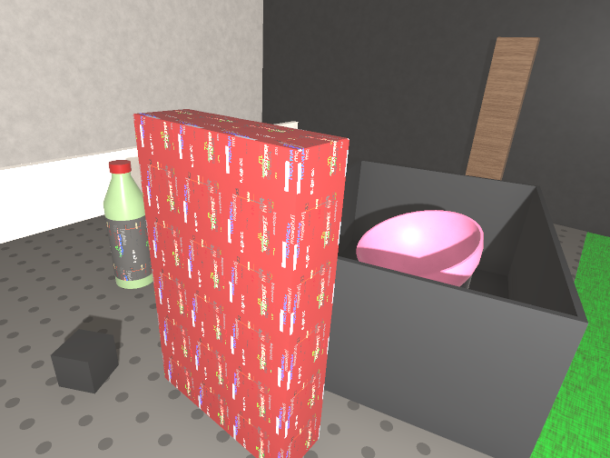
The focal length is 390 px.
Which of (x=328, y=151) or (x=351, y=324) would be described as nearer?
(x=328, y=151)

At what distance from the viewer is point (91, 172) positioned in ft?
2.672

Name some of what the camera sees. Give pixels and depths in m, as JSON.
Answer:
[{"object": "block", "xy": [85, 361], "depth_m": 0.401}, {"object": "bottle", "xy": [127, 228], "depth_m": 0.564}, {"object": "box", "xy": [244, 268], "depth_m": 0.290}, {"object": "bowl", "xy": [425, 245], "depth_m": 0.575}]

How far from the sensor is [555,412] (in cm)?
137.0

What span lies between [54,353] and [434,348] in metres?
0.393

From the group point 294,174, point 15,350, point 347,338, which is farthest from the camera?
point 15,350

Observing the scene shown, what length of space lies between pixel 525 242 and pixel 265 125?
0.501 m

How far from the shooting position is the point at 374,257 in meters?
0.563

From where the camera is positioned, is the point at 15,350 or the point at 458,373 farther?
the point at 15,350

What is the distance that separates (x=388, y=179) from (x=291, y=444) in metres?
0.512

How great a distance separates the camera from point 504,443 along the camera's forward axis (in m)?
0.375

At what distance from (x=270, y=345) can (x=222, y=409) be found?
0.129 m

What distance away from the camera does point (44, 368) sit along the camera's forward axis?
44.5 centimetres

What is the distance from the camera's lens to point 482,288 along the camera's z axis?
2.185ft

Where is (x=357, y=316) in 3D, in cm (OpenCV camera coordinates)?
(5.2, 8.7, 39.2)

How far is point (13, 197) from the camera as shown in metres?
0.709

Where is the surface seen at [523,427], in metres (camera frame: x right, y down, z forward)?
(0.197, 0.179, 0.361)

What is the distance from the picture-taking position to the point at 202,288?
0.336 m
